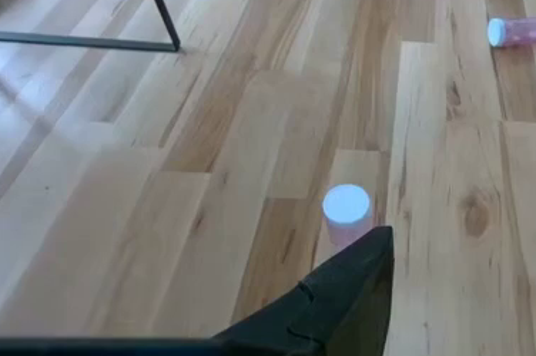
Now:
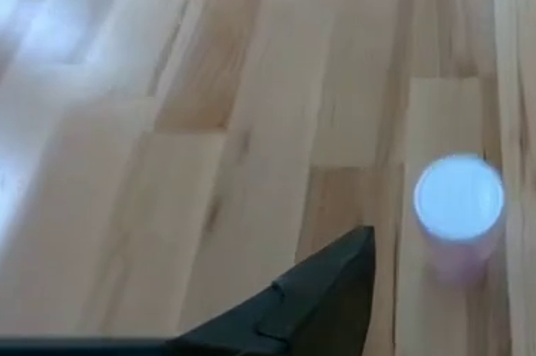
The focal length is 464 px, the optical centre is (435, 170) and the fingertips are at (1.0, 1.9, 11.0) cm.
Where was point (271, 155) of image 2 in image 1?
[240, 189]
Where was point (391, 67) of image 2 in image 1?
[324, 141]
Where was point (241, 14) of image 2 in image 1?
[228, 98]
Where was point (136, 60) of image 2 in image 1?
[152, 123]
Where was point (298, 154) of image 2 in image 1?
[258, 189]
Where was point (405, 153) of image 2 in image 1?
[326, 193]
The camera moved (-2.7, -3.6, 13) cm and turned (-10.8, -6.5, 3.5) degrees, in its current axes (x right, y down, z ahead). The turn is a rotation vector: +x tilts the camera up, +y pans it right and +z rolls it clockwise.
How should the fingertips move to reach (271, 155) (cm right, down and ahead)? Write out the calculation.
In image 1: (240, 189)
Lens distortion: small
With the camera's turn undone = (240, 189) rotated by (10.8, 6.5, -3.5) degrees = (297, 112)
Shift in y = 112 - 155 = -43 px
Pixels from centre = 112 - 170 = -58 px
Depth = (focal length * move down - pixels from centre * move ahead) / shift = (464 * (-3.6) - (-58) * 13) / (-43) = (-1670.4 - (-754)) / (-43) = -916.4 / (-43) = 21.3 cm
Right of the camera = (x - centre x) * depth / focal length = (271 - 435) * 21.3 / 464 = -7.5 cm
Down from the camera = (y - centre y) * depth / focal length = (155 - 170) * 21.3 / 464 = -0.7 cm
From the fingertips = (right, down, depth) - fingertips = (-7.5, -0.7, 21.3) - (1.0, 1.9, 11.0) = (-8.5, -2.6, 10.3) cm
Between the fingers? no
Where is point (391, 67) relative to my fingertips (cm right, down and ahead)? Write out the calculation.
In image 1: (324, 141)
Lens distortion: small
With the camera's turn undone = (324, 141) rotated by (10.8, 6.5, -3.5) degrees = (372, 58)
Shift in x = 372 - 391 = -19 px
Pixels from centre = 372 - 435 = -63 px
Depth = (focal length * move right - pixels from centre * move ahead) / shift = (464 * (-2.7) - (-63) * 13) / (-19) = (-1252.8 - (-819)) / (-19) = -433.8 / (-19) = 22.8 cm
Right of the camera = (x - centre x) * depth / focal length = (391 - 435) * 22.8 / 464 = -2.2 cm
Down from the camera = (y - centre y) * depth / focal length = (67 - 170) * 22.8 / 464 = -5.1 cm
From the fingertips = (right, down, depth) - fingertips = (-2.2, -5.1, 22.8) - (1.0, 1.9, 11.0) = (-3.2, -7.0, 11.8) cm
Between the fingers? no
